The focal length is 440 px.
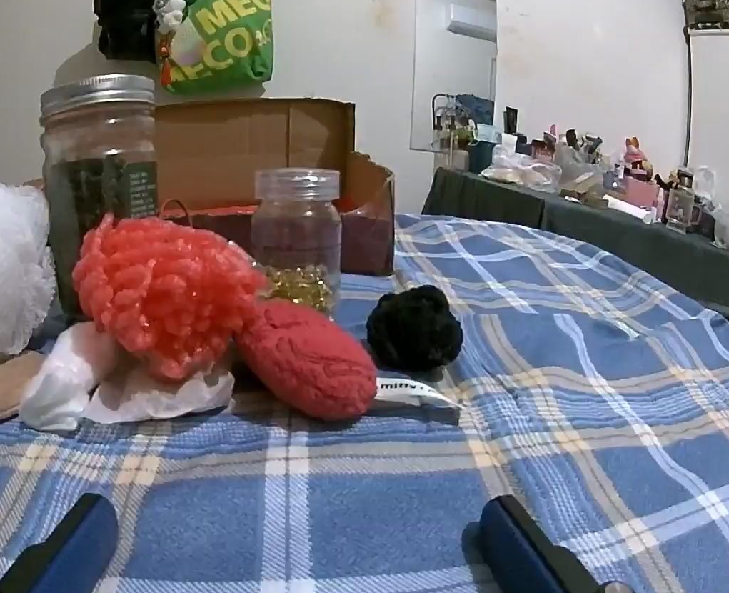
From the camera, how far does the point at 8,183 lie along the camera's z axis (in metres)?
1.146

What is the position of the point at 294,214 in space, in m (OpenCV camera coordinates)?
(-0.032, -0.039, 0.202)

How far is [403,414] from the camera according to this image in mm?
169

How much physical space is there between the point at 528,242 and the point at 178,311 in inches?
17.51

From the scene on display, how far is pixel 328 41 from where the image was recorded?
48.09 inches

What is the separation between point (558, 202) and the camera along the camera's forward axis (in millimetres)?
872

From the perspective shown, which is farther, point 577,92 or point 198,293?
point 577,92

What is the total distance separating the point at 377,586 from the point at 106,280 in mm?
134

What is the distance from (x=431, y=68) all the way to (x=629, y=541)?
146.3 centimetres

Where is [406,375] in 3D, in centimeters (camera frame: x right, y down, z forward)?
(1.9, 3.5, 19.4)

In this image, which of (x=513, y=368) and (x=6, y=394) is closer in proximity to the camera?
(x=6, y=394)

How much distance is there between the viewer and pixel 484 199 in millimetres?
1065

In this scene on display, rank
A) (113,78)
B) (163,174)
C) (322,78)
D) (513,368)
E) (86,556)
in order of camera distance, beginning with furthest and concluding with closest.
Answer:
(322,78) > (163,174) > (513,368) > (113,78) > (86,556)

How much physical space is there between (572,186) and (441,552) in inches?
46.44

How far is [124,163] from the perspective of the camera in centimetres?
17.2

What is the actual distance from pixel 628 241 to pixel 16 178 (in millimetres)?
1836

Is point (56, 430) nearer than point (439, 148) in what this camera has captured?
Yes

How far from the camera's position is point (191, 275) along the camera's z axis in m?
0.141

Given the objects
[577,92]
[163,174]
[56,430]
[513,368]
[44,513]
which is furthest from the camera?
[577,92]

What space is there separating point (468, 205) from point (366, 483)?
1.107m

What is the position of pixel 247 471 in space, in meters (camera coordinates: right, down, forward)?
(-0.038, 0.057, 0.132)

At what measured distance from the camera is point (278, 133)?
500 millimetres

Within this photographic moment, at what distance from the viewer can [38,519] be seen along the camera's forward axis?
0.307ft
